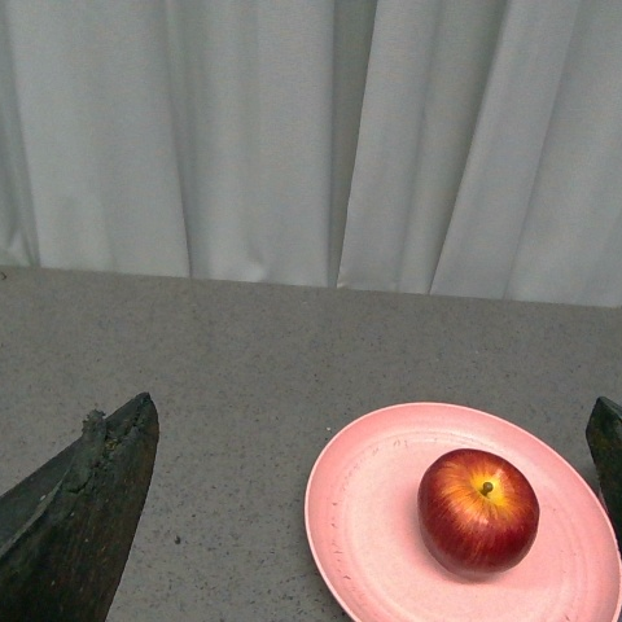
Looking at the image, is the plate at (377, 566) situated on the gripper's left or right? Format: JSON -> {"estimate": "right"}
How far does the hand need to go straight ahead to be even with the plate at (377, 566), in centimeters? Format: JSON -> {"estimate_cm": 14.9}
